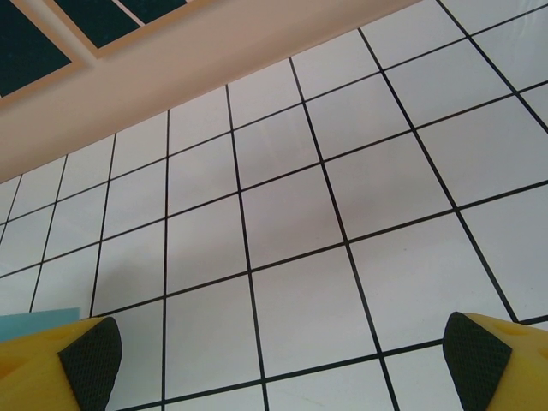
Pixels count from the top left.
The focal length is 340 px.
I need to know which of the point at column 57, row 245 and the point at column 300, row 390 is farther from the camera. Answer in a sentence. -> Comparing the point at column 57, row 245 with the point at column 300, row 390, the object at greater depth is the point at column 57, row 245.
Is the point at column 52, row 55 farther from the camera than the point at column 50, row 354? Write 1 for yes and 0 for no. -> 1
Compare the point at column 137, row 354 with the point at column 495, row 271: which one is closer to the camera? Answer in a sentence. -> Of the point at column 137, row 354 and the point at column 495, row 271, the camera is closer to the point at column 495, row 271.
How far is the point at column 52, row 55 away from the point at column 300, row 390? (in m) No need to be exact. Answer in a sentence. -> The Euclidean distance from the point at column 52, row 55 to the point at column 300, row 390 measures 0.51 m.
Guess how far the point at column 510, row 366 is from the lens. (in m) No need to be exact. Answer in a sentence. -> In this image, the depth of the point at column 510, row 366 is roughly 0.07 m.
